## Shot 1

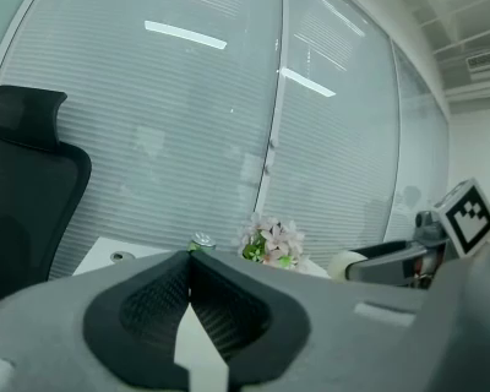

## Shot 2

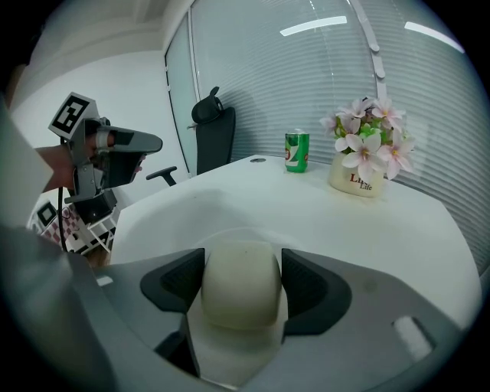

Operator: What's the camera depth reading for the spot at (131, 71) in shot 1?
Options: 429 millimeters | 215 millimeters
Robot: 429 millimeters
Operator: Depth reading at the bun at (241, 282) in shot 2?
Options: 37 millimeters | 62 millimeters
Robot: 62 millimeters
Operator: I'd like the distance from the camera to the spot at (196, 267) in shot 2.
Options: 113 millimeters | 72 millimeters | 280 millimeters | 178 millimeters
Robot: 72 millimeters
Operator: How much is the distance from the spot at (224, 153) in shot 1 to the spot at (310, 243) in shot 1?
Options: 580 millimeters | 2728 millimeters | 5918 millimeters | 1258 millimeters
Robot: 580 millimeters
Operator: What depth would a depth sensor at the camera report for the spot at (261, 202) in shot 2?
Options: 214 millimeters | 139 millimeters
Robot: 214 millimeters
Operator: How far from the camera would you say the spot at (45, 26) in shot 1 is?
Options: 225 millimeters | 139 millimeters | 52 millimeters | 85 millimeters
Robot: 225 millimeters
